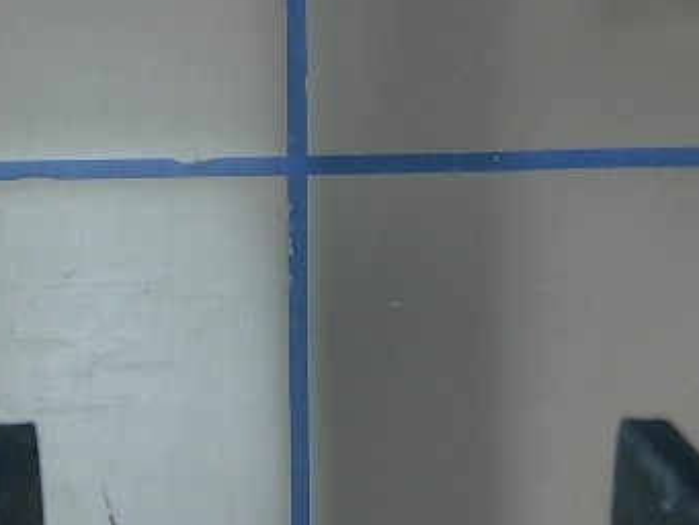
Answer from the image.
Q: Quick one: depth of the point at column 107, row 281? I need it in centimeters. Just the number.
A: 49
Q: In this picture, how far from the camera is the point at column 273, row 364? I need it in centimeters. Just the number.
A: 50
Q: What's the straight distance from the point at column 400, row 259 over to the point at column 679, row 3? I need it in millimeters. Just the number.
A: 186
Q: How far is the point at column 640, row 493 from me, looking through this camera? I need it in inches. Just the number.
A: 6
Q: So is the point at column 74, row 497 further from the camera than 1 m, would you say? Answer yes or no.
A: No.
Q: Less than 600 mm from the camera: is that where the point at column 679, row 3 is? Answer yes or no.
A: Yes.
